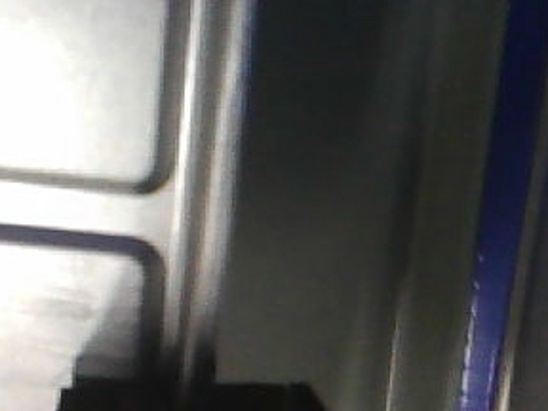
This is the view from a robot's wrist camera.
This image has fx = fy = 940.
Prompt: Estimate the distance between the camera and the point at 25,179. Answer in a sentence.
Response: The point at 25,179 lies at roughly 12.3 cm from the camera.

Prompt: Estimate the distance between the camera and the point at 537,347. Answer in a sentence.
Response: The point at 537,347 lies at roughly 19.3 cm from the camera.

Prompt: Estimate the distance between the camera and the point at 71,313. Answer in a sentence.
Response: The point at 71,313 lies at roughly 12.6 cm from the camera.

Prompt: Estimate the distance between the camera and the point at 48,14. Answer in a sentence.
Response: The point at 48,14 lies at roughly 11.8 cm from the camera.

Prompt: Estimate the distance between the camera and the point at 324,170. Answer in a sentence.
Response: The point at 324,170 lies at roughly 16.4 cm from the camera.

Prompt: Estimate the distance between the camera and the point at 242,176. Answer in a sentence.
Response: The point at 242,176 lies at roughly 15.6 cm from the camera.

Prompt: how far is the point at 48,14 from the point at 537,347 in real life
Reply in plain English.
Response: Straight-line distance, the point at 537,347 to the point at 48,14: 12.2 cm.

